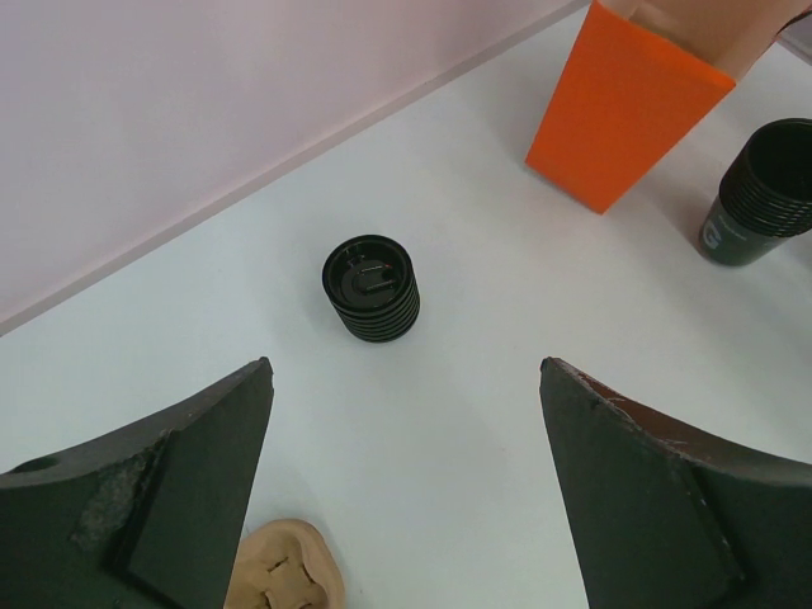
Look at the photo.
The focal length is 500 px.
(1) To end up at the black cup located at (763, 208), should the orange paper bag located at (632, 91) be nudged left or right?
Options: right | left
Solution: right
(2) Would 25 cm of travel straight ahead put the fingertips further forward than the orange paper bag located at (632, 91)?
Options: Yes | No
Solution: No
(3) For the orange paper bag located at (632, 91) to reach the black cup located at (763, 208), which vertical direction in the image does it need to move?
Options: down | up
Solution: down
(4) Moving the gripper 20 cm ahead, are its fingertips left short of the black cup located at (763, 208)?
Options: Yes | No
Solution: Yes
